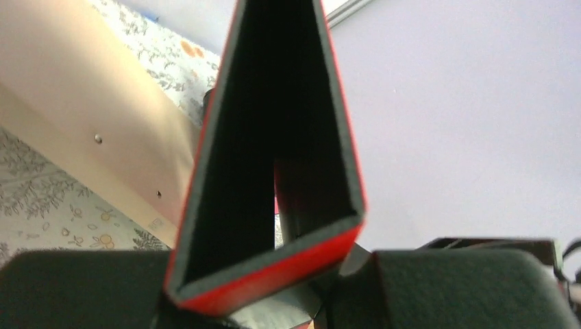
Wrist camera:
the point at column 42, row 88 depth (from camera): 22 cm
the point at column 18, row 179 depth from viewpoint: 25 cm
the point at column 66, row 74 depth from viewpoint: 25 cm
